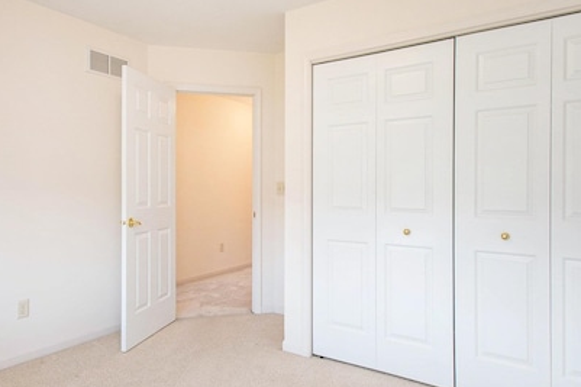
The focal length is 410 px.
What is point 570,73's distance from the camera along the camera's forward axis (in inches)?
78.8

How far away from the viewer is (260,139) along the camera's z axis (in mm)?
3756

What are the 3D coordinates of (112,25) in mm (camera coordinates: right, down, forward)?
(-1369, -1290, 2987)

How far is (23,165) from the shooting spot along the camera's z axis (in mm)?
2583

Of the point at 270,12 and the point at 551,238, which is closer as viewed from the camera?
the point at 551,238

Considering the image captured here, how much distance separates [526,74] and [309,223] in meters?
1.51

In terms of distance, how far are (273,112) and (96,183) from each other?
1.67 metres

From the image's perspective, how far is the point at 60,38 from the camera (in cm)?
276

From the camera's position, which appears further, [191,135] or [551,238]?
[191,135]

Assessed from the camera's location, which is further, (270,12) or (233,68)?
(233,68)

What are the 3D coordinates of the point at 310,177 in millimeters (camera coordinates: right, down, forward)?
(130, -116, 2791)

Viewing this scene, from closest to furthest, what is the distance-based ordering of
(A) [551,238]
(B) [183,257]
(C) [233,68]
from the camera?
(A) [551,238] < (C) [233,68] < (B) [183,257]

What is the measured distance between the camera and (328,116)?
8.90 ft

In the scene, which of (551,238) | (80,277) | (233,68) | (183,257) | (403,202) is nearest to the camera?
(551,238)

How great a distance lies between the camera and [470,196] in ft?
7.49

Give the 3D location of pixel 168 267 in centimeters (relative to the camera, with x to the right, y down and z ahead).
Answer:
(-103, 61, 342)

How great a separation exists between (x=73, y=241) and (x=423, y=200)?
2.43 m

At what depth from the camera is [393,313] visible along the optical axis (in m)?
2.56

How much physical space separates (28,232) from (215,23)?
196cm

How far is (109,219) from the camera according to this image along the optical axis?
10.5 feet

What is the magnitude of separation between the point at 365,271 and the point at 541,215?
1.01 meters

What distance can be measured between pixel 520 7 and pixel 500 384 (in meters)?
1.93

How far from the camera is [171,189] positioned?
344cm
